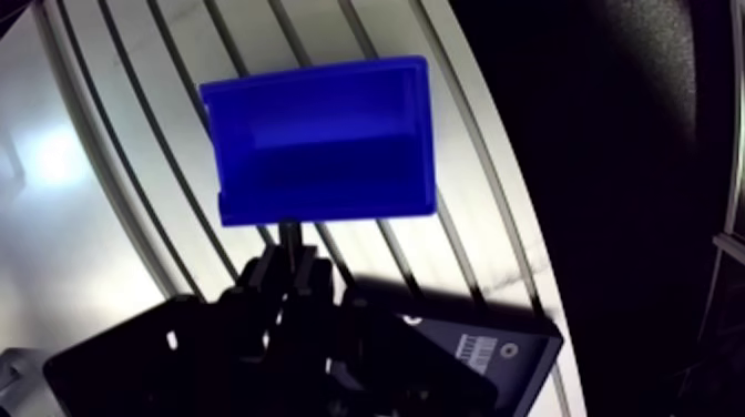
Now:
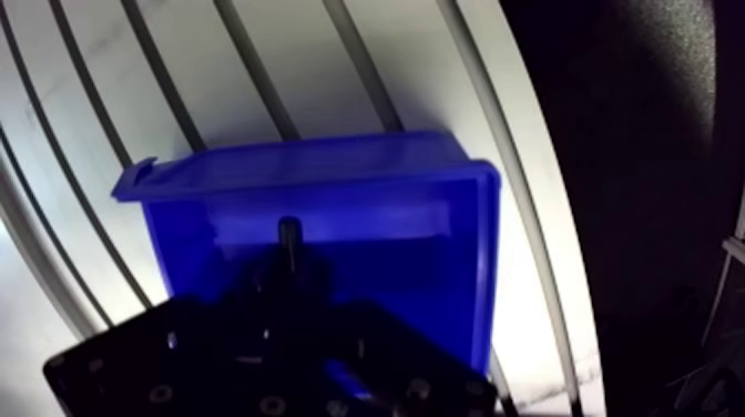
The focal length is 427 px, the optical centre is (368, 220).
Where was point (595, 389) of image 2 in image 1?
[548, 279]
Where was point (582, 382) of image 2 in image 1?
[535, 270]
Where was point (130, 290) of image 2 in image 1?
[182, 193]
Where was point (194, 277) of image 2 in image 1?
[238, 166]
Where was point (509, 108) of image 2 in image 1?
[449, 48]
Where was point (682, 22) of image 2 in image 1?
[660, 29]
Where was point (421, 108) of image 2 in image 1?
[392, 50]
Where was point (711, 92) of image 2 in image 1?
[692, 93]
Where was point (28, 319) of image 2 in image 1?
[86, 231]
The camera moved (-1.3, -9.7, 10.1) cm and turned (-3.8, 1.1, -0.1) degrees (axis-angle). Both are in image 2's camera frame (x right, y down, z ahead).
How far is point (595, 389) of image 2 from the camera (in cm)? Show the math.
Match in image 1: (548, 279)
Lens distortion: too large to triangulate
Depth by eye ≈ 27.1 cm
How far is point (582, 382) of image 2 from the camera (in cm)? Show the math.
Match in image 1: (535, 270)
Lens distortion: too large to triangulate
Depth by eye ≈ 26.7 cm
